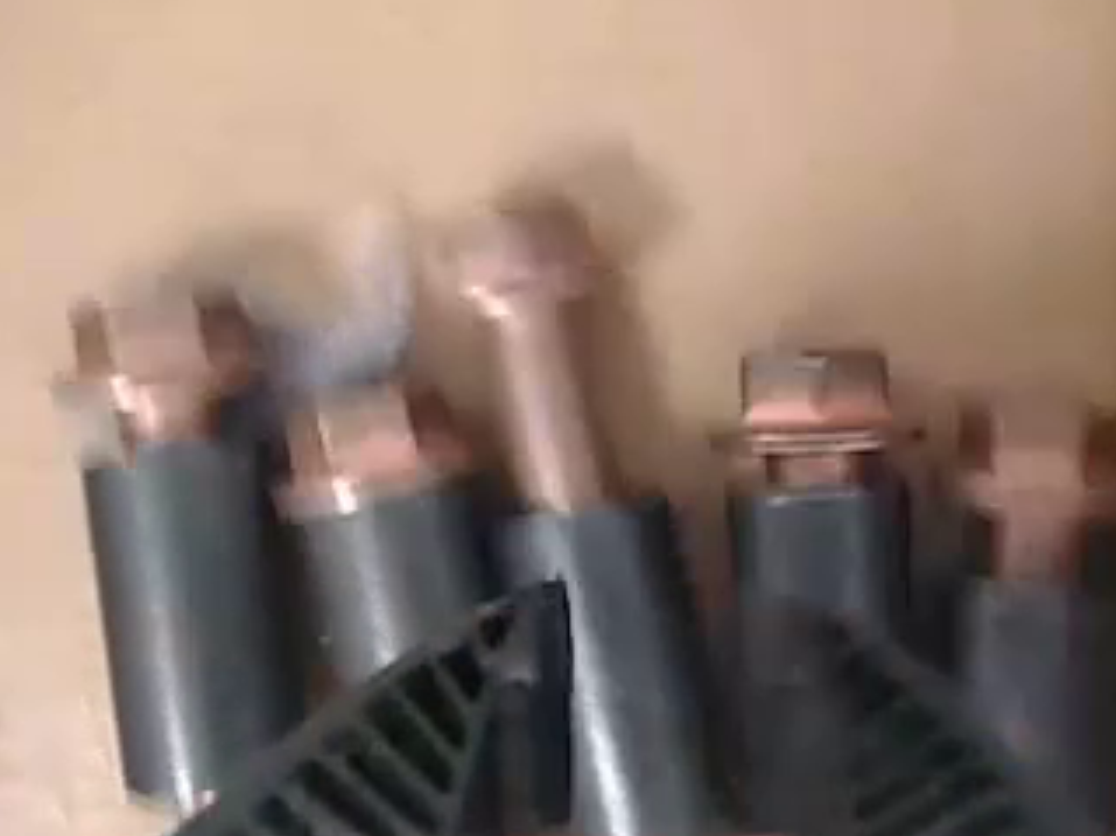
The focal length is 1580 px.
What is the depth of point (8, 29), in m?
0.176
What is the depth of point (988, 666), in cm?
16.1
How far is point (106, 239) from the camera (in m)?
0.177
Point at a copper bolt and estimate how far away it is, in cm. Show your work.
Position in the image: (1051, 473)
Edge pixels: (1060, 407), (1060, 575)
Size in the image = 575 - 407 = 168 px
Real size ~ 1.7 cm
Distance = focal length * real size / size in the image = 1580 * 1.7 / 168 = 16.0 cm
